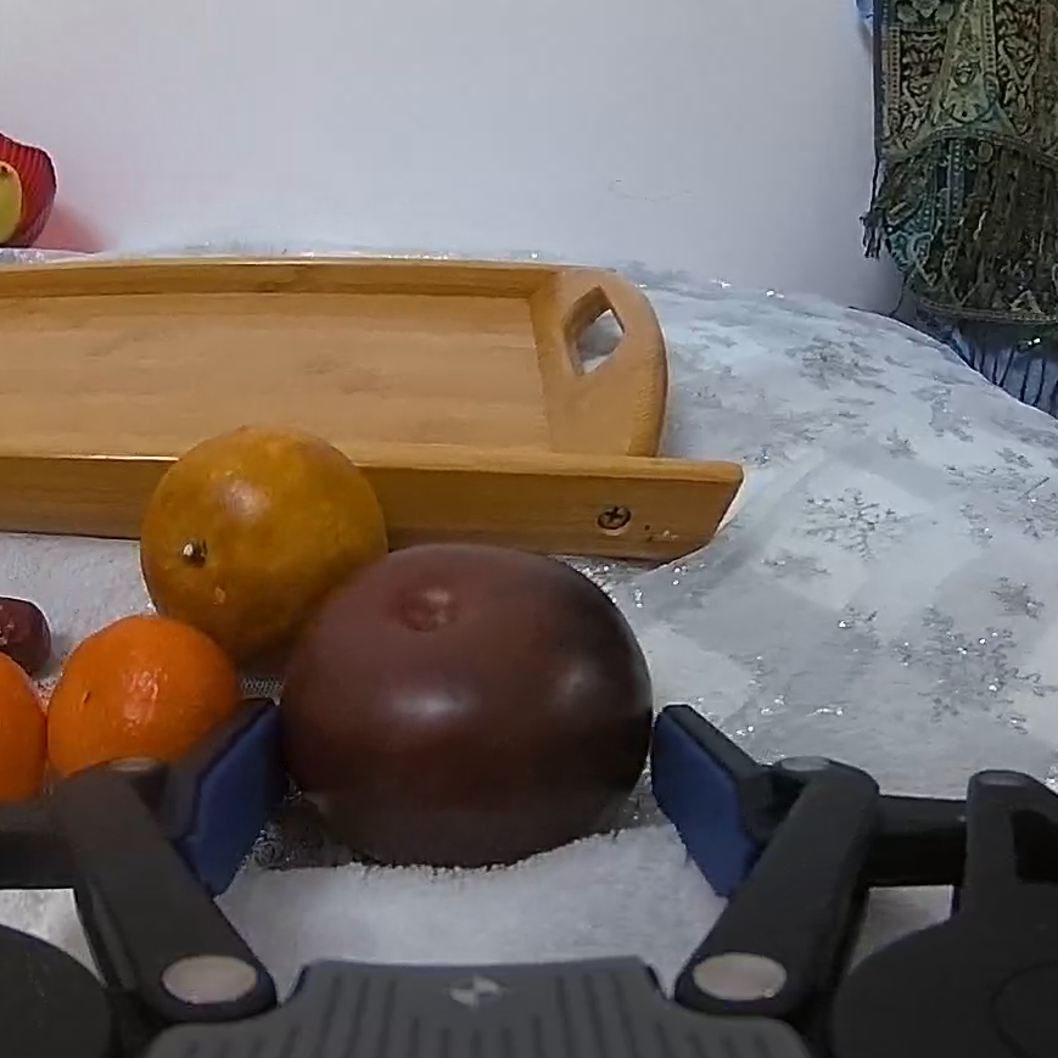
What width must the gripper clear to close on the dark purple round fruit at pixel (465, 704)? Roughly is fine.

55mm

